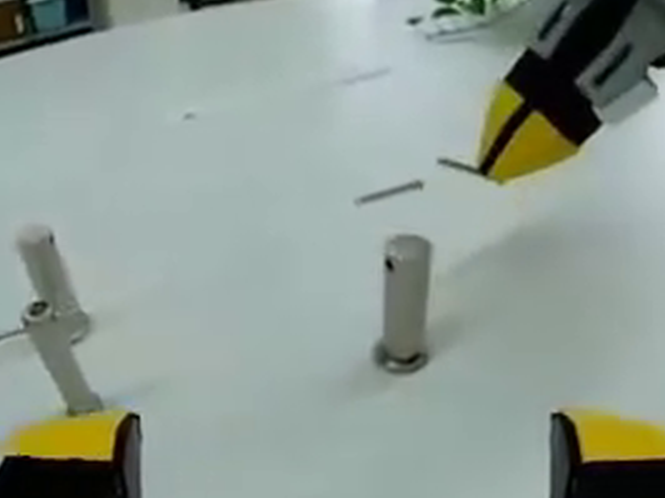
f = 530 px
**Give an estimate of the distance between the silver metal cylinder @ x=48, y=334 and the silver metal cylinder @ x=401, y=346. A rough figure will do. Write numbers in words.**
One hundred fifty-two millimetres.

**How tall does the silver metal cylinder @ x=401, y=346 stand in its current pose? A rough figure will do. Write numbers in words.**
Sixty-four millimetres.

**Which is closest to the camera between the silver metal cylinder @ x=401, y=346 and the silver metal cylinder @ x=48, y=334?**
The silver metal cylinder @ x=48, y=334.

